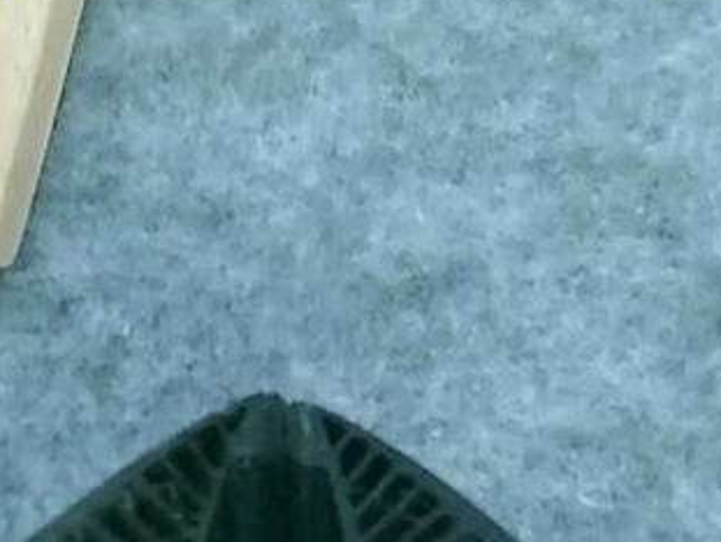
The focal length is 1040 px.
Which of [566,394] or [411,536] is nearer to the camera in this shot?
[411,536]

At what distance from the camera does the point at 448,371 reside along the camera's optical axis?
0.139 m

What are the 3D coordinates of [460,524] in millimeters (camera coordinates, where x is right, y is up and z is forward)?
(10, -25, 104)

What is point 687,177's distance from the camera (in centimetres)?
13.9

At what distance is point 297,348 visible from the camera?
143mm

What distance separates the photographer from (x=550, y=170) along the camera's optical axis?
0.463 ft

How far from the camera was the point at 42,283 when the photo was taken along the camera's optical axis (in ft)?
0.489

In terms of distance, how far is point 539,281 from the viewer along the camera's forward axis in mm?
139

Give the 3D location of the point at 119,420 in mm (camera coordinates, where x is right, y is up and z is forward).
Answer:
(-33, -21, 145)

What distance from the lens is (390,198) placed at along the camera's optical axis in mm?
144

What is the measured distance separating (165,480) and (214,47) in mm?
67

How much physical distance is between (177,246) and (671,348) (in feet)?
0.224

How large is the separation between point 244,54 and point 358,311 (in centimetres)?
4.1

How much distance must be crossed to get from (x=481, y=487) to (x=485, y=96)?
0.173 ft

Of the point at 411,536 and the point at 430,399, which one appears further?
the point at 430,399

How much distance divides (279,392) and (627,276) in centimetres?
4.9

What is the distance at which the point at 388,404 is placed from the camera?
0.140m

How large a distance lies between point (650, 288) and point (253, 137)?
2.29 inches

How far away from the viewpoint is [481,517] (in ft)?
0.343

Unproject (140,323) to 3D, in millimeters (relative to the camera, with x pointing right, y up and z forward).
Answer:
(-31, -7, 146)

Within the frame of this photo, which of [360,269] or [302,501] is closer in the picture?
[302,501]
